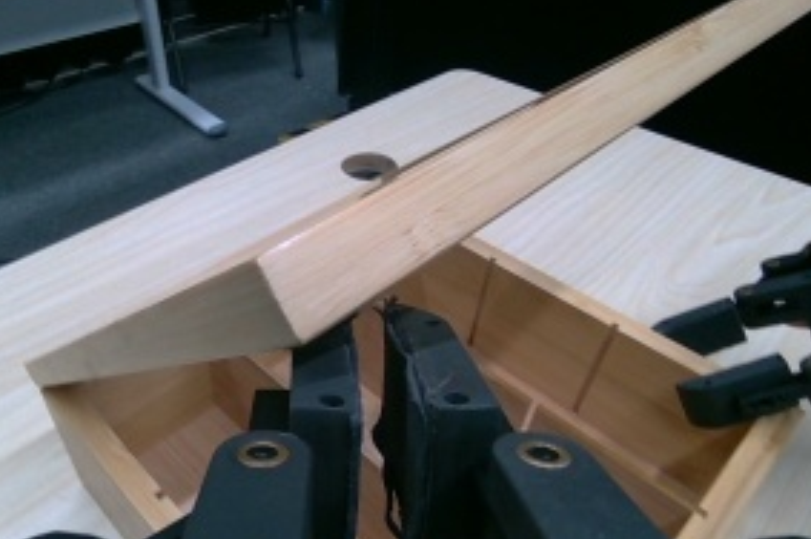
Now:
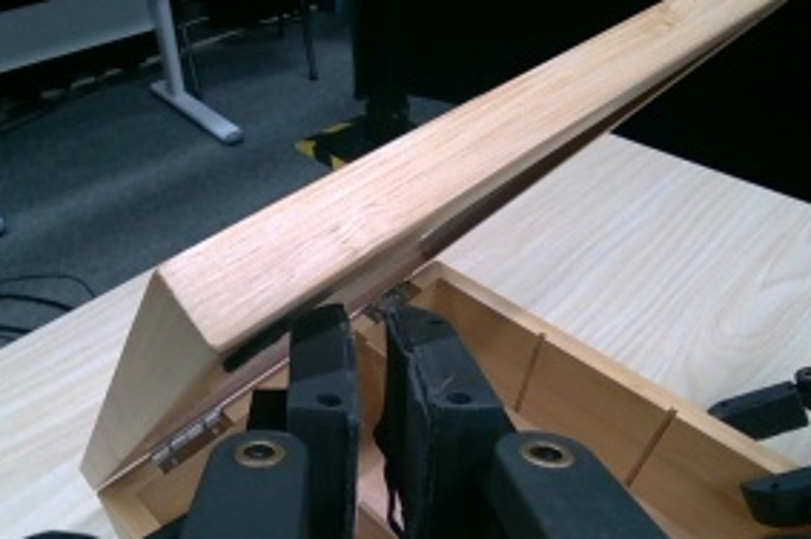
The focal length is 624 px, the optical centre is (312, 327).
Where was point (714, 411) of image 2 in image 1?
[658, 328]
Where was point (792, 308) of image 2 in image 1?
[744, 260]
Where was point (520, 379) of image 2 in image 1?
[472, 309]
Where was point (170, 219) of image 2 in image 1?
hidden
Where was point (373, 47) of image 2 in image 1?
[357, 42]
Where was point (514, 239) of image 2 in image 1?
hidden
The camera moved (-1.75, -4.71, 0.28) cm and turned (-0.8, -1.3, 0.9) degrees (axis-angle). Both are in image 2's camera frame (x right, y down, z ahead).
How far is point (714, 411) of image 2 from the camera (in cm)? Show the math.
Match in image 1: (658, 328)
Lens distortion: small
Corrected for the turn = (658, 328) rotated by (0.8, 1.3, -0.9) degrees = (677, 314)
Parallax in y = 314 − 411 = -97 px
Pixels from centre = 314 − 327 = -13 px
Depth = (focal length × move down − pixels from centre × move ahead) ÷ parallax = (624 × (-4.71) − (-13) × 0.28) ÷ (-97) = (-2939.04 − (-3.64)) ÷ (-97) = -2935.4 ÷ (-97) = 30.3 cm
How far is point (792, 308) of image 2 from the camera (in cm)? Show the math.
Match in image 1: (744, 260)
Lens distortion: small
Corrected for the turn = (744, 260) rotated by (0.8, 1.3, -0.9) degrees = (765, 243)
Parallax in y = 243 − 308 = -65 px
Pixels from centre = 243 − 327 = -84 px
Depth = (focal length × move down − pixels from centre × move ahead) ÷ parallax = (624 × (-4.71) − (-84) × 0.28) ÷ (-65) = (-2939.04 − (-23.52)) ÷ (-65) = -2915.52 ÷ (-65) = 44.9 cm
